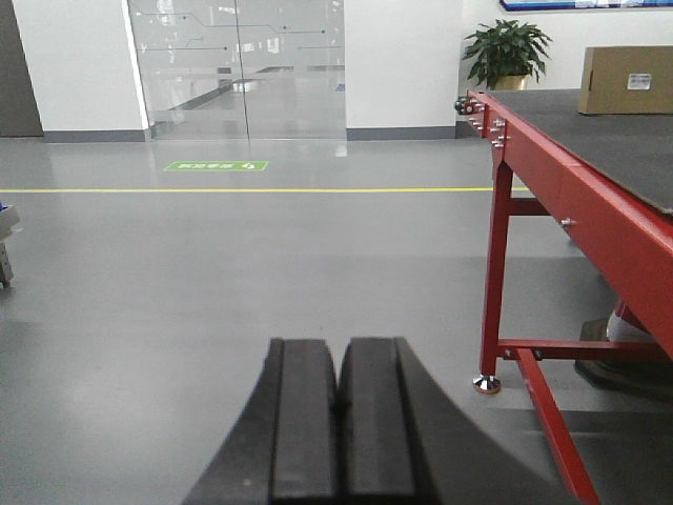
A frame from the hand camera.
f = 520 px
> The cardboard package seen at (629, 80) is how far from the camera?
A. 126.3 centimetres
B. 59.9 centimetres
A.
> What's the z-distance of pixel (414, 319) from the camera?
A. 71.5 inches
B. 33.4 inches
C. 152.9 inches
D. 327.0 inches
A.
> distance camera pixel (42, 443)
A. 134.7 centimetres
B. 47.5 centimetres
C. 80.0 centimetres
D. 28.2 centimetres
A.
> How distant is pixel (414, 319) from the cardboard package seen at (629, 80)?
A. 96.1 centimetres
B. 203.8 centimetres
A.
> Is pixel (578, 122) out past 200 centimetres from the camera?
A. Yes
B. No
B.
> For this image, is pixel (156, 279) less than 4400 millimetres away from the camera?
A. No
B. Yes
B.
